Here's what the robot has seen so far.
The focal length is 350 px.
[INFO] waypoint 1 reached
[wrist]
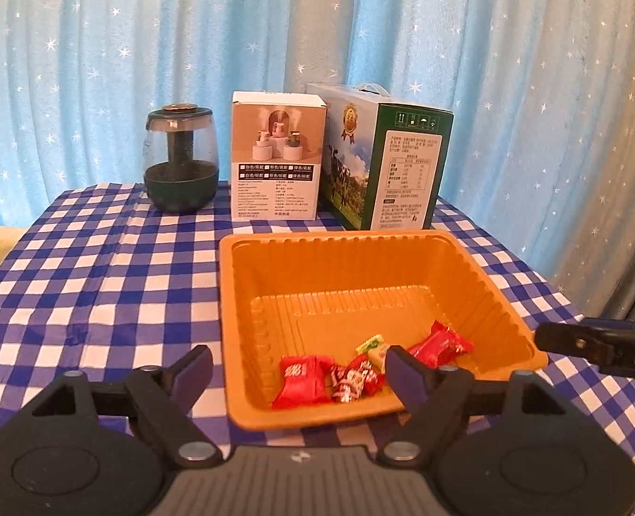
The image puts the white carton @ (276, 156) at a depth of 49.0 cm.
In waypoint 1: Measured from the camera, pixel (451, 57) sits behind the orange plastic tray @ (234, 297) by 35.2 cm.
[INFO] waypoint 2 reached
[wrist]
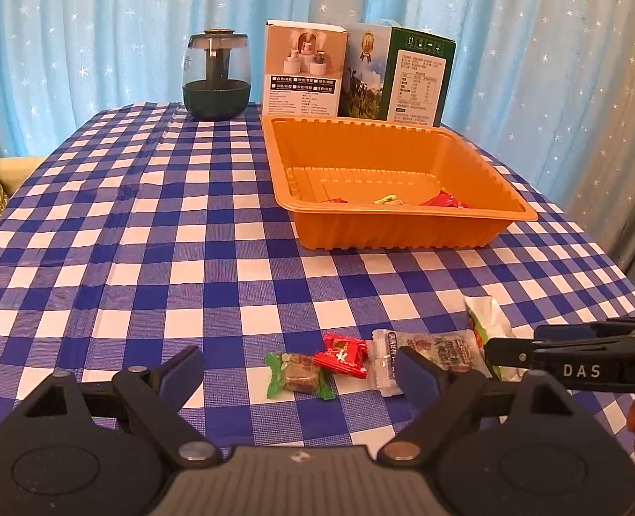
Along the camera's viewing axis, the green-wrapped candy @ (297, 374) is 20.4 cm out.
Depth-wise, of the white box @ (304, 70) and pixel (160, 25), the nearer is the white box @ (304, 70).
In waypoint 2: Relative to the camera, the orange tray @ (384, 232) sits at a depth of 31.2 cm.
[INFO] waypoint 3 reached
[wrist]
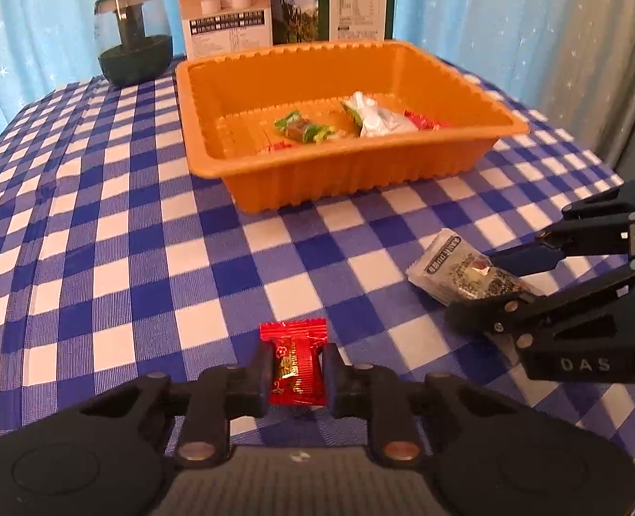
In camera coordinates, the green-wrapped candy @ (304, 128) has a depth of 30.4 cm.
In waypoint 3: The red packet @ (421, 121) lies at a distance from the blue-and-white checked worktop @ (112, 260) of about 28.4 cm.
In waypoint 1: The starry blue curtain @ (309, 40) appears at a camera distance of 58.1 cm.
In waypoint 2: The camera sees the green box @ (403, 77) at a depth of 49.0 cm.
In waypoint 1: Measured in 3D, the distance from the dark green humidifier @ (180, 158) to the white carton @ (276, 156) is 15.6 cm.
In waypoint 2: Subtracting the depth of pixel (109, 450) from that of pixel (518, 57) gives 66.5 cm.
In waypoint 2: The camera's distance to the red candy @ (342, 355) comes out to 21.1 cm.
